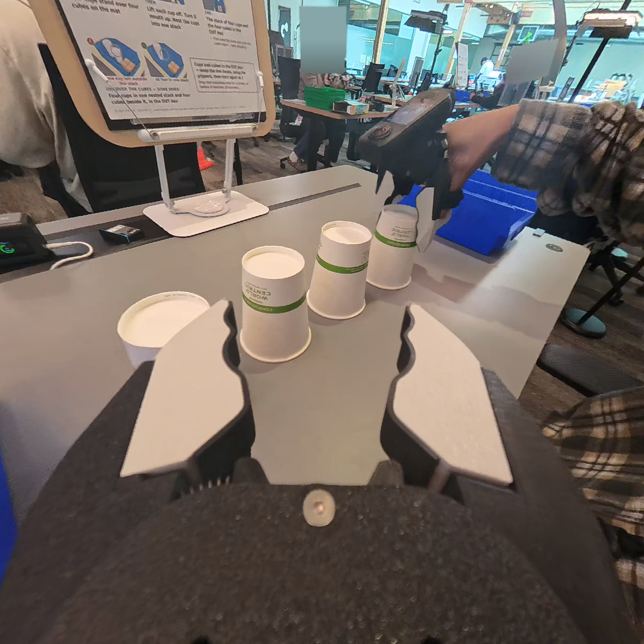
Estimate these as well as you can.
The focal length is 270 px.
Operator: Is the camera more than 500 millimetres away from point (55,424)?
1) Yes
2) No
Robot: 2
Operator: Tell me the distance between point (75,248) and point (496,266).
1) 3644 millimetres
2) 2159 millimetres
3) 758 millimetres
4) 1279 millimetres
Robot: 3
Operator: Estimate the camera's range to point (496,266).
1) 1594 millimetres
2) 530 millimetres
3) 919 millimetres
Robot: 2
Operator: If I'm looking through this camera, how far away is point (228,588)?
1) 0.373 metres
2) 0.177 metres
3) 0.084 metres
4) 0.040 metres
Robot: 4
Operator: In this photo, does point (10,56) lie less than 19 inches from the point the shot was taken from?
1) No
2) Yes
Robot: 1
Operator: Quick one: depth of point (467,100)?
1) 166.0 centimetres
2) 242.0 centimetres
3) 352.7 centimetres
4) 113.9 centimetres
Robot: 3
